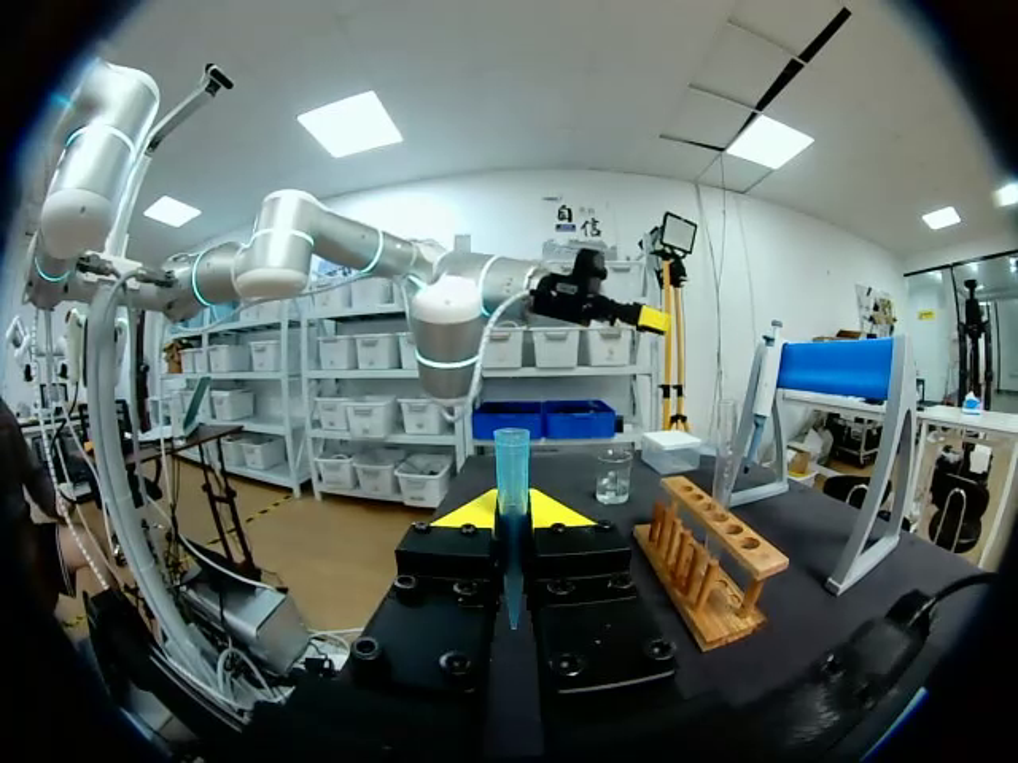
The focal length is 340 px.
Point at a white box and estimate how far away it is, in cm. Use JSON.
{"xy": [557, 345], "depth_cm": 189.1}
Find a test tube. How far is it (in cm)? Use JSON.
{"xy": [514, 484], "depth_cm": 12.7}
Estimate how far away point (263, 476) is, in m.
2.079
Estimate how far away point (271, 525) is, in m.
1.544
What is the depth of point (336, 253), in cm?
53.6
